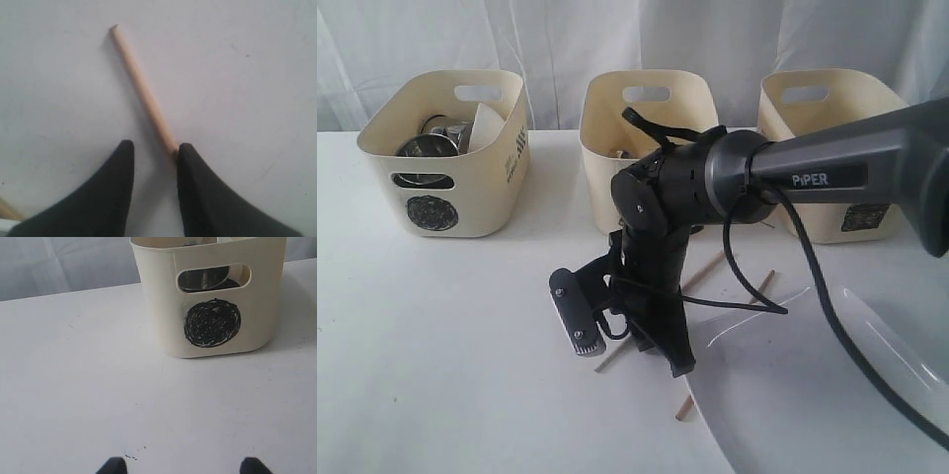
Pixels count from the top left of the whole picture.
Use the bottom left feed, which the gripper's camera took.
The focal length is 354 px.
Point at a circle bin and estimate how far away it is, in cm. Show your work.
Pixel: (209, 297)
Endpoints: (146, 295), (278, 295)
Size in the image = 278 - 146 = 132 px
Actual size ≈ 14.3 cm
Distance = focal length * actual size / size in the image = 354 * 14.3 / 132 = 38.4 cm
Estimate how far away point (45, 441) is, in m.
0.349
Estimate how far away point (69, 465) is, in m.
0.319
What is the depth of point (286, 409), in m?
0.349
